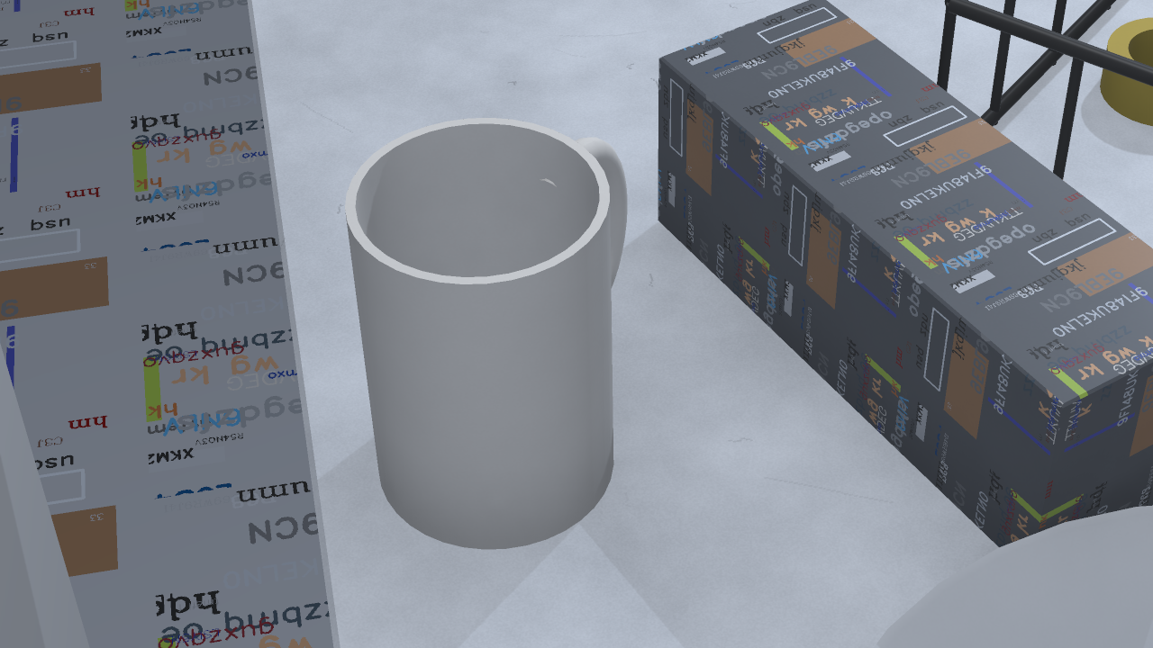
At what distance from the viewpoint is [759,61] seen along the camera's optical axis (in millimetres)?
690

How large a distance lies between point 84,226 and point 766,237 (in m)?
1.36

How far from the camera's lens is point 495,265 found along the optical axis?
0.65 metres

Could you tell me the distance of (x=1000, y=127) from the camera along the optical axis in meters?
0.78

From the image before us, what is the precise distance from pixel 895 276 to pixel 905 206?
0.092 feet

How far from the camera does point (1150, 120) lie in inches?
30.65

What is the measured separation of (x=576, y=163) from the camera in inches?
23.62

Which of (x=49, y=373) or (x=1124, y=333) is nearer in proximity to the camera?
(x=1124, y=333)

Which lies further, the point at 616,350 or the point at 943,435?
the point at 616,350

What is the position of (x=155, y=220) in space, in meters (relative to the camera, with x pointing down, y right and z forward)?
(-0.099, -0.403, 1.933)

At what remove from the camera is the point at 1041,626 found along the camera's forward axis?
0.58 meters

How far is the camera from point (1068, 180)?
75.7cm

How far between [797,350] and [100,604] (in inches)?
40.29

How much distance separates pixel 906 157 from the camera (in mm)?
650

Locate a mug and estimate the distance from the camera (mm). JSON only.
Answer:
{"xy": [493, 348], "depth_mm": 570}

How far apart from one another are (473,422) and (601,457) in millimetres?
57

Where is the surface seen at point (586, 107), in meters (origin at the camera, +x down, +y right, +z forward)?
(-0.086, 0.004, 0.797)

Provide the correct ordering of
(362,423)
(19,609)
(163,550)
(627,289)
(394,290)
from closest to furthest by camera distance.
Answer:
(394,290) < (362,423) < (627,289) < (19,609) < (163,550)
